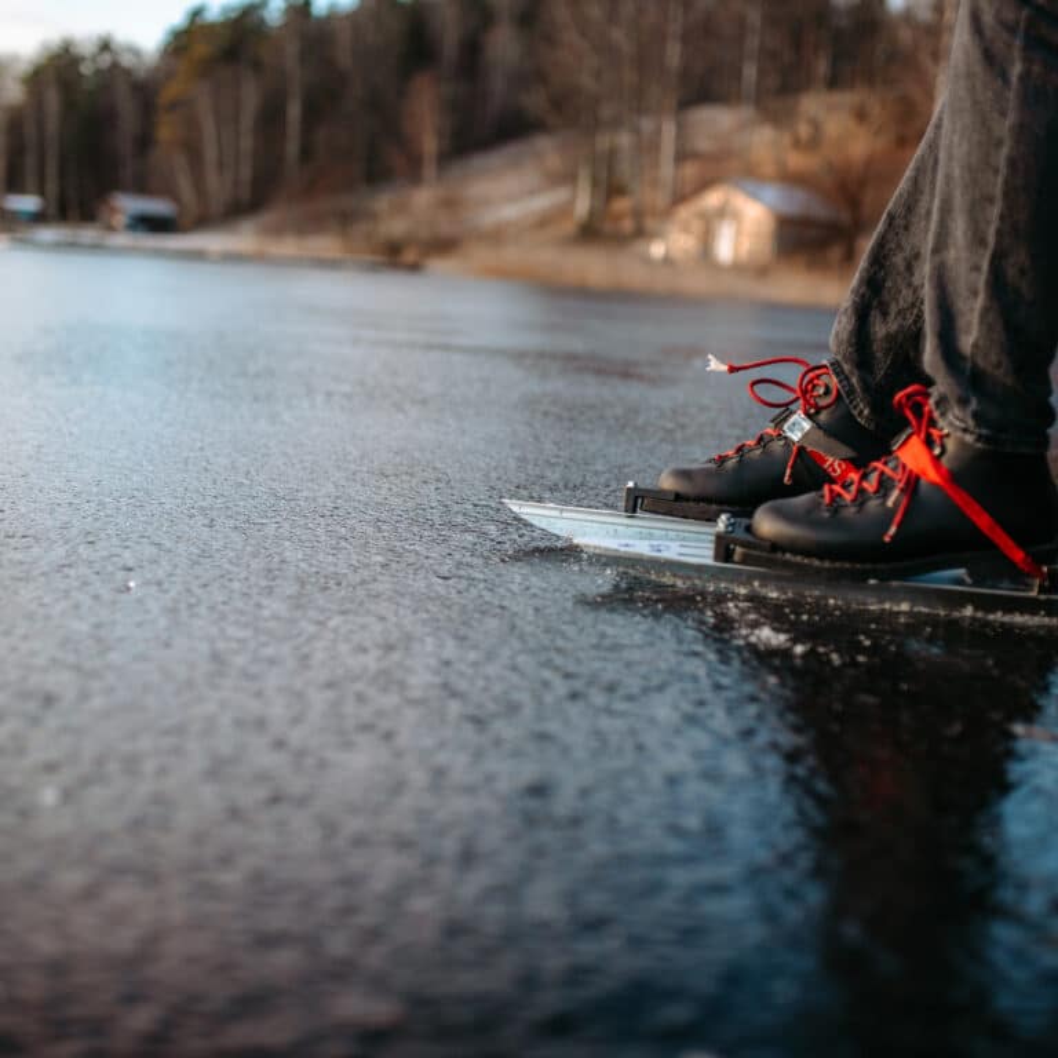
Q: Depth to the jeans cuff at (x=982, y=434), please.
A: About 183 cm
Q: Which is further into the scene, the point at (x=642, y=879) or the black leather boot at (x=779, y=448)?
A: The black leather boot at (x=779, y=448)
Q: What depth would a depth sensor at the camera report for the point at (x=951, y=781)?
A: About 171 cm
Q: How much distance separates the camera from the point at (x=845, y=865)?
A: About 167 cm
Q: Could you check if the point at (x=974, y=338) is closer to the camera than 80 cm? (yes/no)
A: No
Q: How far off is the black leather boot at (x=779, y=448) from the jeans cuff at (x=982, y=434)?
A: About 21 cm
